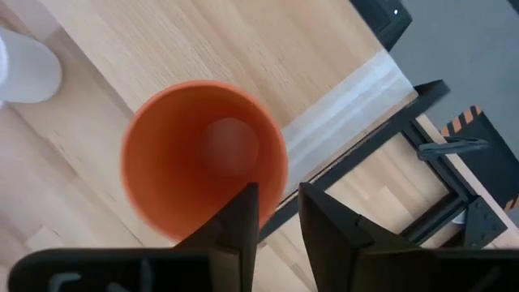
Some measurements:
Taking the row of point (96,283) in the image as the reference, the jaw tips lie above it.
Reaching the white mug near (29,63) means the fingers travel 27.0 cm to the left, 4.1 cm up and 21.4 cm forward.
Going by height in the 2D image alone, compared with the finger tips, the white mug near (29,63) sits higher.
